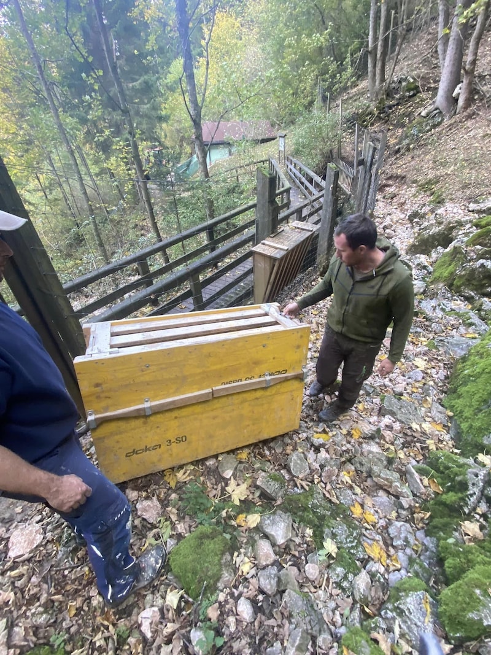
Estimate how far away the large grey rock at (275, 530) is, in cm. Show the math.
Endpoints: (278, 510), (278, 545)
Real size ≈ 26.9 cm
Size in pixels = 545 - 510 = 35 px
Focal length ≈ 310 px
Distance from the camera = focal length · real size / size in pixels = 310 · 26.9 / 35 = 238.3 cm
